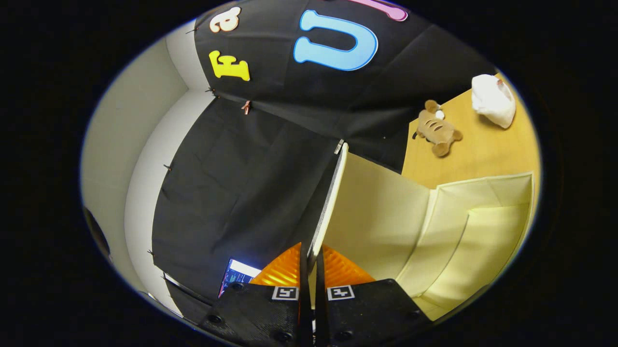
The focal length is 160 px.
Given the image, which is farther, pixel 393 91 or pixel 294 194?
pixel 294 194

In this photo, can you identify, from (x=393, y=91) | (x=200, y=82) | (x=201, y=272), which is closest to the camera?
(x=393, y=91)

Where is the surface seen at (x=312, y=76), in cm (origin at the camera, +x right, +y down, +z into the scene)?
(-0.5, -54.9, 58.7)

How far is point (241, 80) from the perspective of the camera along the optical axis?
0.754 meters

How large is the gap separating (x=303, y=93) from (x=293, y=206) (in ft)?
2.437

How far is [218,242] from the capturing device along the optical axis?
2.729 feet

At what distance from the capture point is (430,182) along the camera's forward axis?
395mm

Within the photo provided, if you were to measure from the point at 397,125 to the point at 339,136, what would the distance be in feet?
1.196

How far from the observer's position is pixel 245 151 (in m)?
0.973

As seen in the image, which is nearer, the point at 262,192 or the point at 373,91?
the point at 373,91

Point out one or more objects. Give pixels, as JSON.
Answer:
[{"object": "table", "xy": [483, 149]}, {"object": "cream storage box", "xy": [483, 217]}]

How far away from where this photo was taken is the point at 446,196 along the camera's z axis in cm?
18.6

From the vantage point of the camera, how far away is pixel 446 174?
33.4 centimetres

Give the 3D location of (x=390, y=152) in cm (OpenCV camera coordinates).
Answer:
(46.8, -19.2, 86.1)

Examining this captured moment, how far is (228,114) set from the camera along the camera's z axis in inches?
41.17

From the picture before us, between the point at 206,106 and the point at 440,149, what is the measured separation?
5.534 ft

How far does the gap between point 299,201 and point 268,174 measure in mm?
263

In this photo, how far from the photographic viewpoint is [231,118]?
103.6 centimetres
